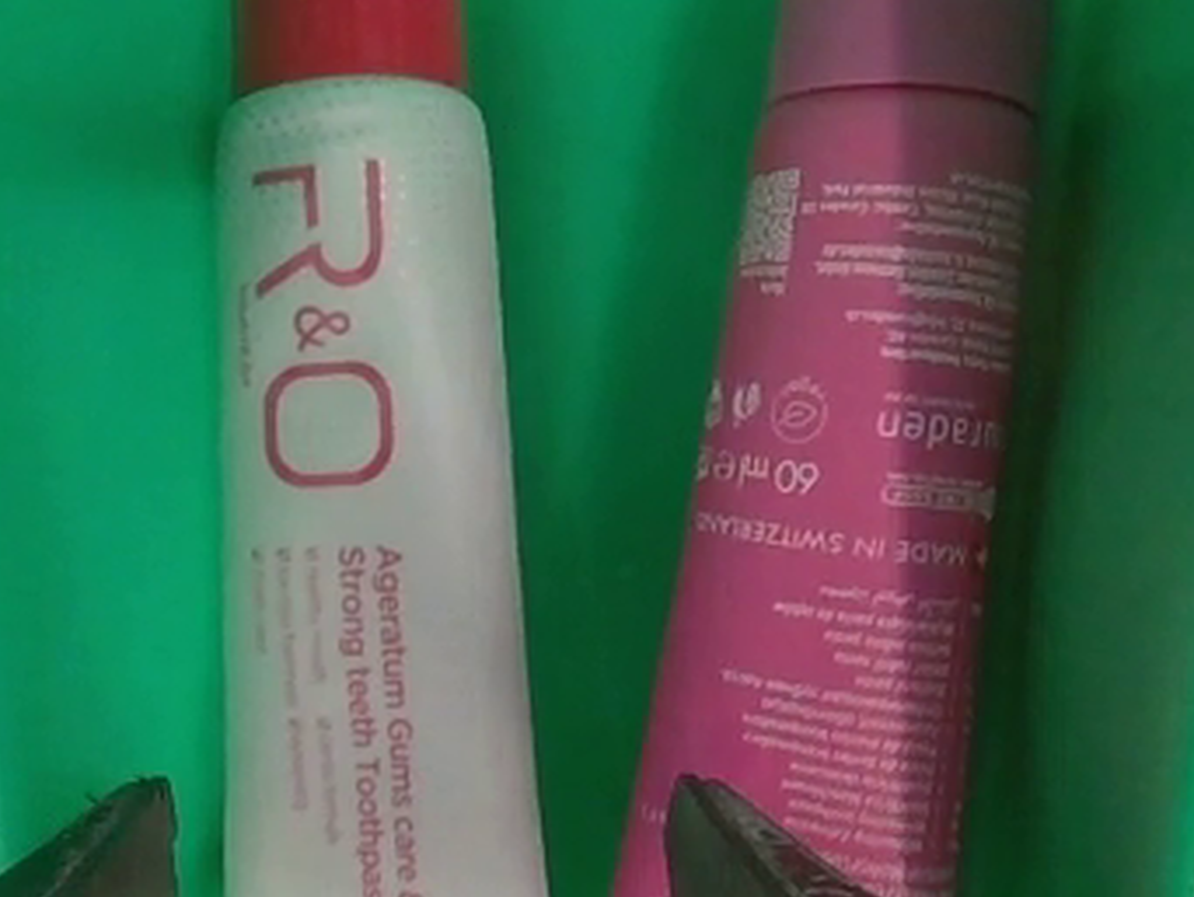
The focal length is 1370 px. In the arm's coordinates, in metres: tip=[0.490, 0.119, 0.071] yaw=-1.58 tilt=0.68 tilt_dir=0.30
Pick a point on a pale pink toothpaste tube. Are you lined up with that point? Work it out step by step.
Pale pink toothpaste tube: at (368, 598)
Where the gripper would land, going straight down: (435, 775)
Offset right in the picture ≈ -0.007 m
Offset up in the picture ≈ 0.021 m
Picture right, in the arm's axes = (cos(yaw), sin(yaw)) = (cos(-1.58), sin(-1.58)) = (-0.009, -1.000)
Picture up, in the arm's axes = (-sin(yaw), cos(yaw)) = (1.000, -0.009)
Move = offset right × picture right + offset up × picture up = -0.007 × (-0.009, -1.000) + 0.021 × (1.000, -0.009) = (0.021, 0.007) m
New position = tip + move = (0.490, 0.119) + (0.021, 0.007) = (0.511, 0.126) m
Distance to move = √(0.021² + 0.007²) = 0.022 m
Lined up (within 0.02 m)? 0.022 ≥ 0.02, so no
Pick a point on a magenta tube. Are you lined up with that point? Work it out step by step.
Magenta tube: at (839, 493)
Where the gripper would land, going straight down: (435, 775)
Offset right in the picture ≈ 0.044 m
Offset up in the picture ≈ 0.033 m
Picture right, in the arm's axes = (cos(yaw), sin(yaw)) = (cos(-1.58), sin(-1.58)) = (-0.009, -1.000)
Picture up, in the arm's axes = (-sin(yaw), cos(yaw)) = (1.000, -0.009)
Move = offset right × picture right + offset up × picture up = 0.044 × (-0.009, -1.000) + 0.033 × (1.000, -0.009) = (0.033, -0.044) m
New position = tip + move = (0.490, 0.119) + (0.033, -0.044) = (0.523, 0.075) m
Distance to move = √(0.033² + (-0.044)²) = 0.055 m
Lined up (within 0.02 m)? 0.055 ≥ 0.02, so no
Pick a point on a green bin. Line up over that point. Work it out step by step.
Green bin: at (54, 214)
Where the gripper would land, going straight down: (435, 775)
Offset right in the picture ≈ -0.036 m
Offset up in the picture ≈ 0.063 m
Picture right, in the arm's axes = (cos(yaw), sin(yaw)) = (cos(-1.58), sin(-1.58)) = (-0.009, -1.000)
Picture up, in the arm's axes = (-sin(yaw), cos(yaw)) = (1.000, -0.009)
Move = offset right × picture right + offset up × picture up = -0.036 × (-0.009, -1.000) + 0.063 × (1.000, -0.009) = (0.063, 0.035) m
New position = tip + move = (0.490, 0.119) + (0.063, 0.035) = (0.553, 0.154) m
Distance to move = √(0.063² + 0.035²) = 0.072 m
Lined up to begin with (within 0.02 m)? 0.072 ≥ 0.02, so no
